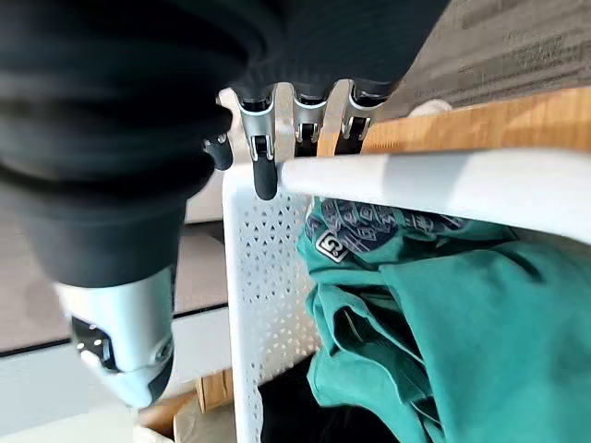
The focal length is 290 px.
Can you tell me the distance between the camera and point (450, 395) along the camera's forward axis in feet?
0.503

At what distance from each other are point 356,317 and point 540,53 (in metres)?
0.625

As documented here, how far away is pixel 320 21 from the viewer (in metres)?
0.069

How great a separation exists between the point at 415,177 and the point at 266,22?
8.5 cm

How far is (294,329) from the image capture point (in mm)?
342

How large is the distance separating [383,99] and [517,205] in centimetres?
7.3

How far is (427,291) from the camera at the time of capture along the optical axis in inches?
6.33

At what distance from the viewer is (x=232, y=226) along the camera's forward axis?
12.09 inches

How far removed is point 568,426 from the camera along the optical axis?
12.5cm

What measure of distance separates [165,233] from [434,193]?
0.100 metres

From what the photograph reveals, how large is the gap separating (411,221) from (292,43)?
0.437 feet

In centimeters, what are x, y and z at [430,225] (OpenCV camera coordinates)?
(8.6, -0.6, 16.8)

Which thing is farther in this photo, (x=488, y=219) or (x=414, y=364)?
(x=414, y=364)

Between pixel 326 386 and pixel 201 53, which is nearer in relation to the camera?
pixel 201 53

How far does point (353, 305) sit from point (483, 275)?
7.5cm

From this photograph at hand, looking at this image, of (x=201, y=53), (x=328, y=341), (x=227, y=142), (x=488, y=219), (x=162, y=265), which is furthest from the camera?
(x=328, y=341)

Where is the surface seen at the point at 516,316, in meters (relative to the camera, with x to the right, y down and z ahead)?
(0.119, 0.041, 0.147)

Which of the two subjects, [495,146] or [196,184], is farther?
[495,146]

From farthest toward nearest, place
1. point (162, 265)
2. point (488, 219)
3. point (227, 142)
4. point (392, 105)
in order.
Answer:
1. point (392, 105)
2. point (227, 142)
3. point (488, 219)
4. point (162, 265)

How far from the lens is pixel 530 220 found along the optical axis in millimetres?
92

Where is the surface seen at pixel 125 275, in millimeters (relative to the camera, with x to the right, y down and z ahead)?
(-39, 10, 72)

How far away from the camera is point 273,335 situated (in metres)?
0.332

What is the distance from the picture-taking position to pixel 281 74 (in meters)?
0.092
